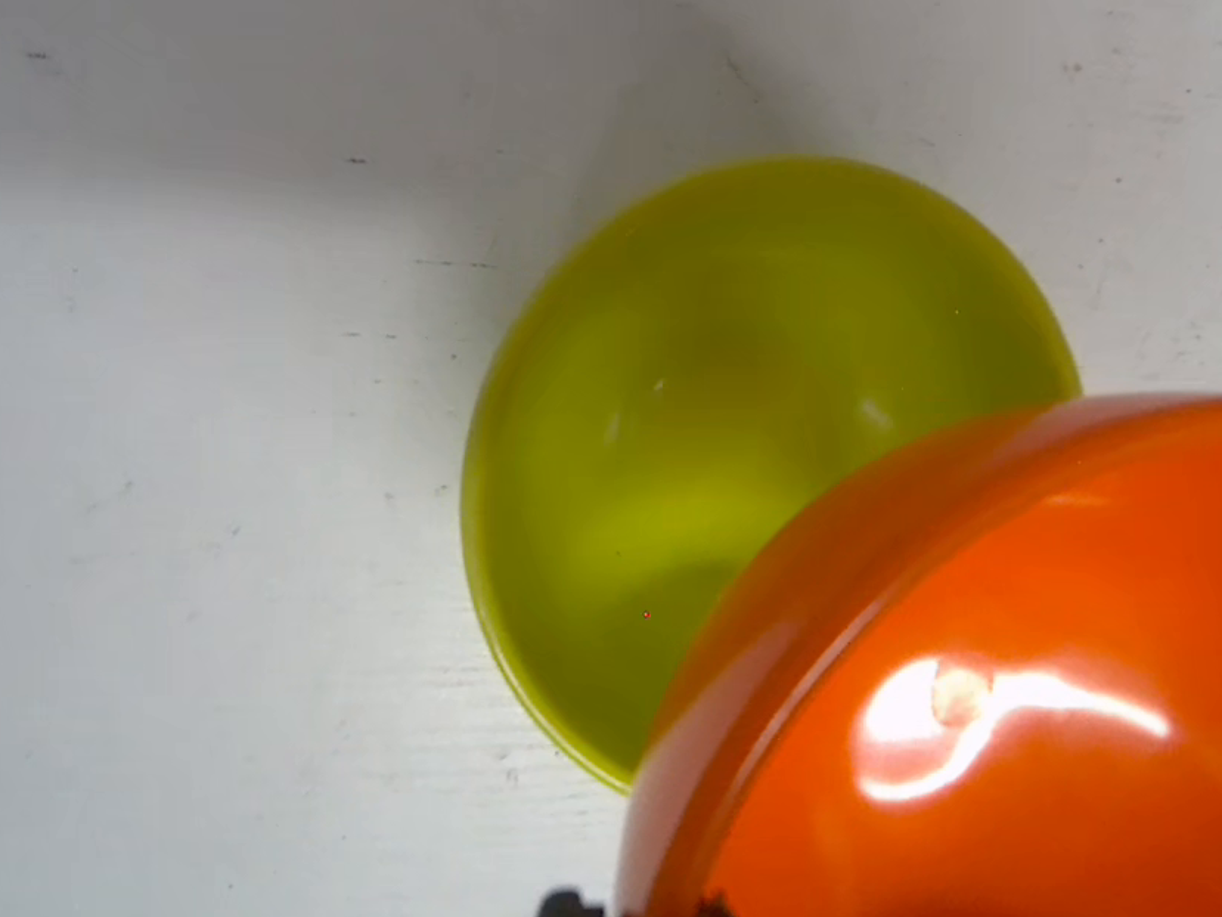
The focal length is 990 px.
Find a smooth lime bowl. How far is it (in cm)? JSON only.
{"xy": [796, 312], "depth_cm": 20.2}
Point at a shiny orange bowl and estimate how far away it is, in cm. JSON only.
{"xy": [1140, 767], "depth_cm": 13.9}
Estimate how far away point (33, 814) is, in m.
0.22
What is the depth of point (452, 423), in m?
0.22
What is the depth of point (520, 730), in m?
0.23
